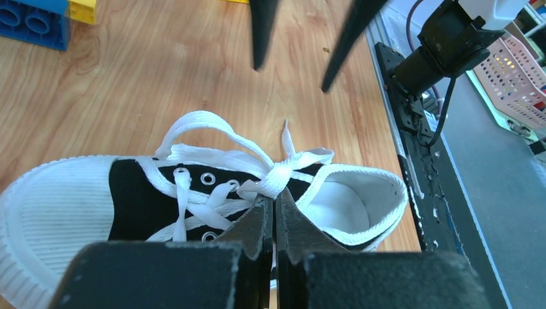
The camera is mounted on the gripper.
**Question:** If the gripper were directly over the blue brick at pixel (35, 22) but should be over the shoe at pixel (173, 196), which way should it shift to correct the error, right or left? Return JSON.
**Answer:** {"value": "right"}

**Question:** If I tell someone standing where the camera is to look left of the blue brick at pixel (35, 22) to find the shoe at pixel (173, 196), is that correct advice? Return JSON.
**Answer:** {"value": "no"}

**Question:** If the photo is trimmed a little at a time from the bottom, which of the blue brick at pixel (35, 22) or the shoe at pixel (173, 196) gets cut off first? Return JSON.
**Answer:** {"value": "the shoe"}

